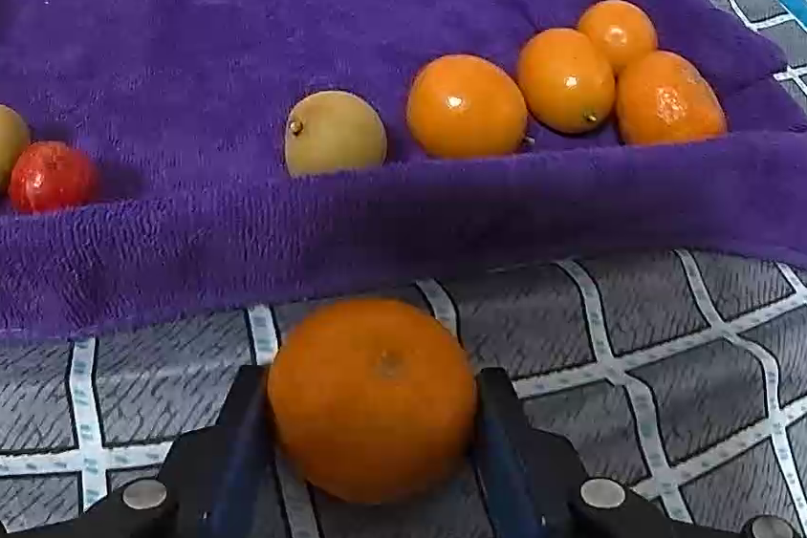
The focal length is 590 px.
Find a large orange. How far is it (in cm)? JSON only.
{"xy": [374, 398], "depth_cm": 9.8}
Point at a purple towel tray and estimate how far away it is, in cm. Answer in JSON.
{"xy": [209, 240], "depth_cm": 11.3}
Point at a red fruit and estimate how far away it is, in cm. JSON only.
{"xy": [54, 178], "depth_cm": 12.6}
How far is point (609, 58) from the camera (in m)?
0.179
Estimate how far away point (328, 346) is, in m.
0.105
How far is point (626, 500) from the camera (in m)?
0.072
